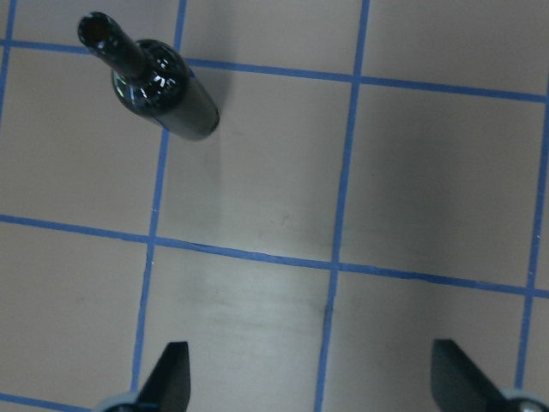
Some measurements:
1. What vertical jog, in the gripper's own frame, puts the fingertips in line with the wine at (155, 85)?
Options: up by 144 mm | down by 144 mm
up by 144 mm
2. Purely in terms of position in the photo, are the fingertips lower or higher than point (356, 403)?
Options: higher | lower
higher
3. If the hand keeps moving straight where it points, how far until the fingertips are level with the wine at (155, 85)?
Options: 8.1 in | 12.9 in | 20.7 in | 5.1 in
8.1 in
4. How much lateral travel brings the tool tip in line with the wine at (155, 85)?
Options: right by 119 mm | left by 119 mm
left by 119 mm
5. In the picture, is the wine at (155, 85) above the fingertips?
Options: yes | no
yes
